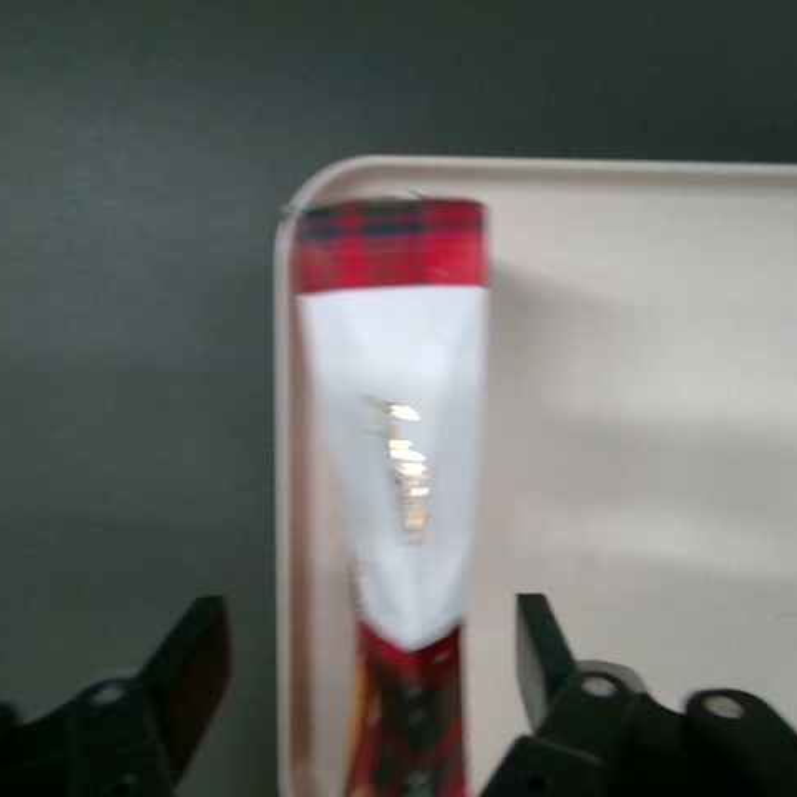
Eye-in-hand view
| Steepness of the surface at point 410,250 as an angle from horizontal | 11 degrees |
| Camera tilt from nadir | 7 degrees |
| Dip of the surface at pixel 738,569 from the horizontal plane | 1 degree |
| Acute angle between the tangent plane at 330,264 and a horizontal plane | 32 degrees |
